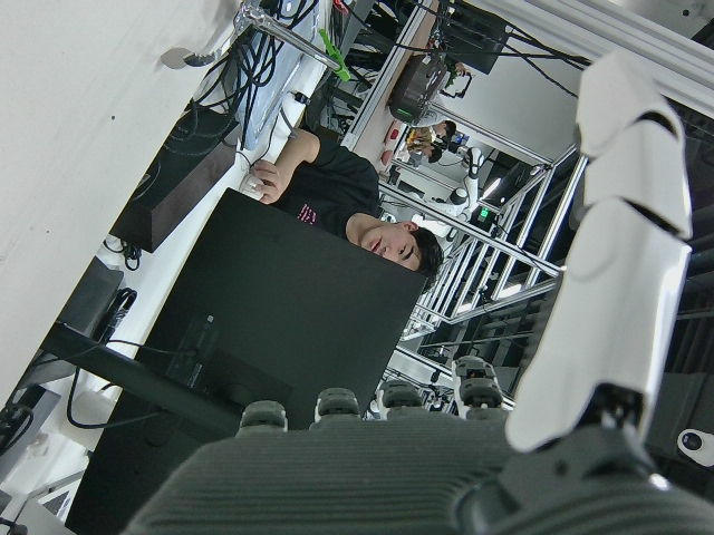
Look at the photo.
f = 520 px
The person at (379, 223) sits one hundred thirty-five centimetres from the camera.
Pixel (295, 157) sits one hundred thirty centimetres from the camera.
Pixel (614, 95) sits ten centimetres from the camera.
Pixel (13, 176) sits thirty-eight centimetres from the camera.
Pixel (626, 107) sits ten centimetres from the camera.
